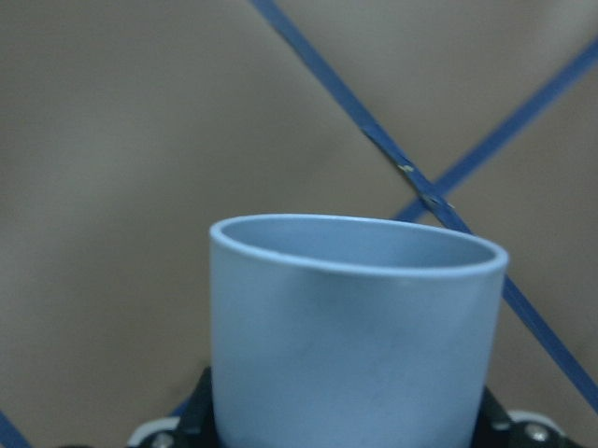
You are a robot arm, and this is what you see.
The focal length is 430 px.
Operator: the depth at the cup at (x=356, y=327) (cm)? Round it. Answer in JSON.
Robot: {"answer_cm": 10}
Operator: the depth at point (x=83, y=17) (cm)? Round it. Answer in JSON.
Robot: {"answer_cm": 22}
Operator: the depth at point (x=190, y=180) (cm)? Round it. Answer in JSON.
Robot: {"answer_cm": 22}
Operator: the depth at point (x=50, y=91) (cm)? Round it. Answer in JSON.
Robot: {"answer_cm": 22}
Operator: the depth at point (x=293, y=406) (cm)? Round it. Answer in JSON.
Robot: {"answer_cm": 11}
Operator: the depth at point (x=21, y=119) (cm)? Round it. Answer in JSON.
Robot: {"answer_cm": 21}
